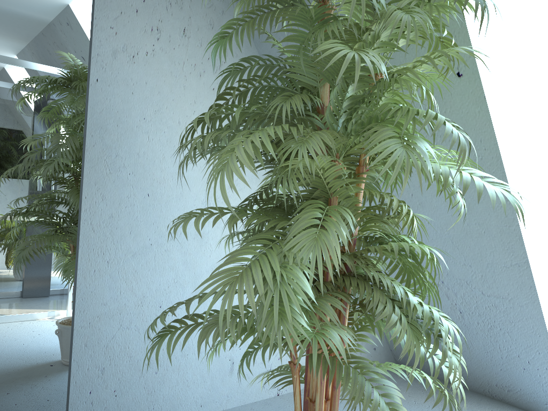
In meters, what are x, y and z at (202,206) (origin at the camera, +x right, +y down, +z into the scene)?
(-0.35, 0.00, 2.32)

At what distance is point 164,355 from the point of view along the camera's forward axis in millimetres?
2217

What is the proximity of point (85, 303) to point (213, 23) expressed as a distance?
143 cm

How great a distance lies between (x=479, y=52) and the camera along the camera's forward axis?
1.09 metres

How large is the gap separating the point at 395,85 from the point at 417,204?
1.29 metres

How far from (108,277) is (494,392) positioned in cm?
229

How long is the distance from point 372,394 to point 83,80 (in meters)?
2.27

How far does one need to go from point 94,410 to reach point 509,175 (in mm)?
1991

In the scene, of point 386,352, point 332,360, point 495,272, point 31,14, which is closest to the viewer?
point 332,360

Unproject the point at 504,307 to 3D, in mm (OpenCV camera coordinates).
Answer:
(1141, 508, 2351)

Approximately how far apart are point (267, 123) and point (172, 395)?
1.53 m

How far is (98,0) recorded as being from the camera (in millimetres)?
1968

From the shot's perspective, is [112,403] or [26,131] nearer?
[26,131]

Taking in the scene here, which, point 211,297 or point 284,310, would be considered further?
point 211,297

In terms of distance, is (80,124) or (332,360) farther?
(80,124)

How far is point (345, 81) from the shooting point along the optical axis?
1282 millimetres

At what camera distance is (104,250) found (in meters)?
2.02

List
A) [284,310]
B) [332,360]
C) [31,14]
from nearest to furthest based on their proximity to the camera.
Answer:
1. [284,310]
2. [332,360]
3. [31,14]

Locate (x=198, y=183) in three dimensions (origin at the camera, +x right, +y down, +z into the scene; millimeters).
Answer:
(-365, -105, 2301)

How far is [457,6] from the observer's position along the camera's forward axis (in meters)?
1.67

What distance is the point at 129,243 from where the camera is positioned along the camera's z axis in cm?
209

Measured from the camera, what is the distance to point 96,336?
6.60 ft

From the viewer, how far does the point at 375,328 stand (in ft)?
10.5
